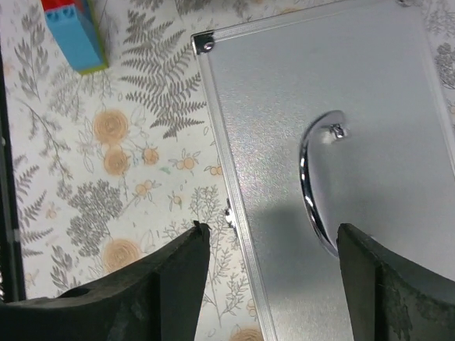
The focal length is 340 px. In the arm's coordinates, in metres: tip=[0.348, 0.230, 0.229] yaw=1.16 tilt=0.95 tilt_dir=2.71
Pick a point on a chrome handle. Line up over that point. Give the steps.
Chrome handle: pixel (330, 122)
Going straight down, the gripper lands at: (271, 226)
Offset right in the image ≈ 0.036 m
Offset up in the image ≈ 0.065 m
Image right, in the arm's axes = (cos(yaw), sin(yaw)) = (cos(1.16), sin(1.16)) = (0.399, 0.917)
Image up, in the arm's axes = (-sin(yaw), cos(yaw)) = (-0.917, 0.399)
Move = offset right × image right + offset up × image up = 0.036 × (0.399, 0.917) + 0.065 × (-0.917, 0.399) = (-0.045, 0.059) m
Target = tip + move = (0.348, 0.230) + (-0.045, 0.059) = (0.303, 0.289) m
Length of the move = √((-0.045)² + 0.059²) = 0.074 m
Lined up to begin with (within 0.02 m)? 0.074 ≥ 0.02, so no
